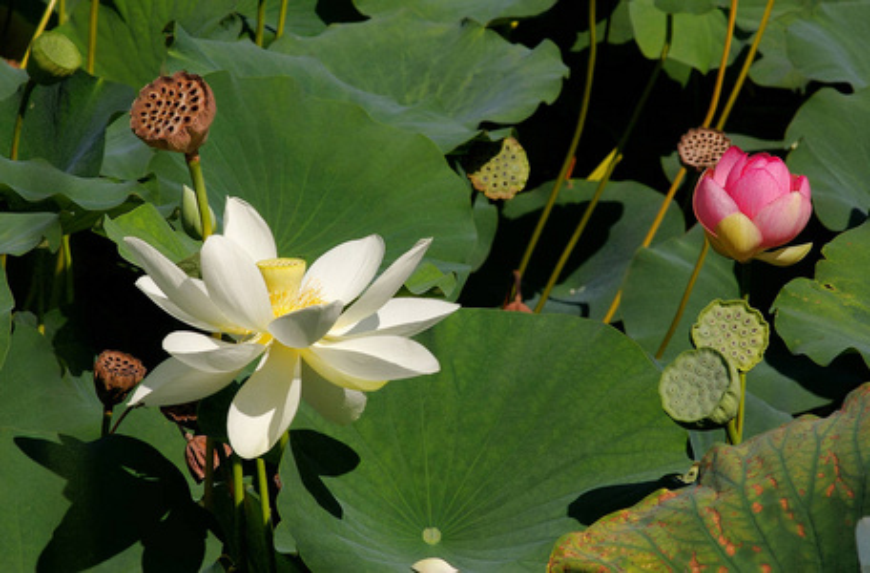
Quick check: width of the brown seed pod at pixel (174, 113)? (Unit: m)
0.07 meters
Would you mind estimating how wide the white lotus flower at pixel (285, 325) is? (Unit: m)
0.22 meters
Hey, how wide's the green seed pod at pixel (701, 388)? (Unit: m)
0.07 meters
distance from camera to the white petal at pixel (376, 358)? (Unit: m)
1.18 meters
